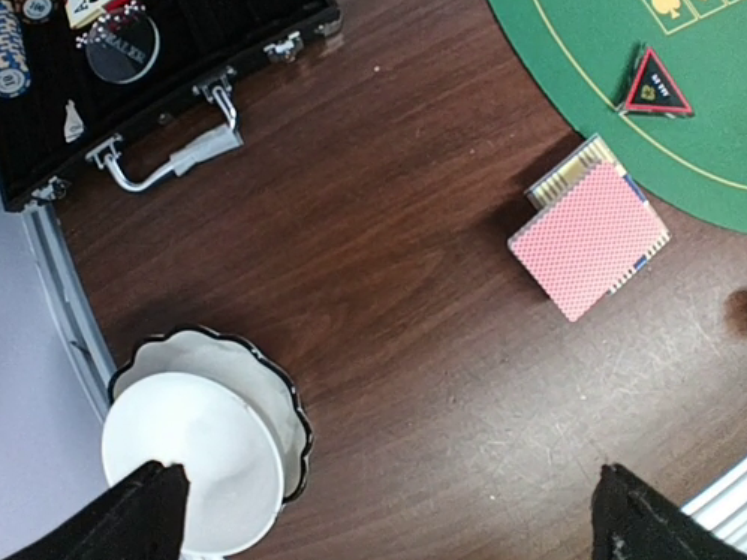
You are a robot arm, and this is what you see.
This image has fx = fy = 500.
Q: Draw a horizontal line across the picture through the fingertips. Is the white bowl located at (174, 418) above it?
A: Yes
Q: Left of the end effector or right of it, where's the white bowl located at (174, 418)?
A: Left
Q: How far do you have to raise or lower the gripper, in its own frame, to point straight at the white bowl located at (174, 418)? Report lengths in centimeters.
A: 11.8 cm down
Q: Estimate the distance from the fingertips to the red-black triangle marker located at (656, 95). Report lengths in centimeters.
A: 35.2 cm
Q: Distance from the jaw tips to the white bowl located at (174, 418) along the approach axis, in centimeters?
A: 13.4 cm
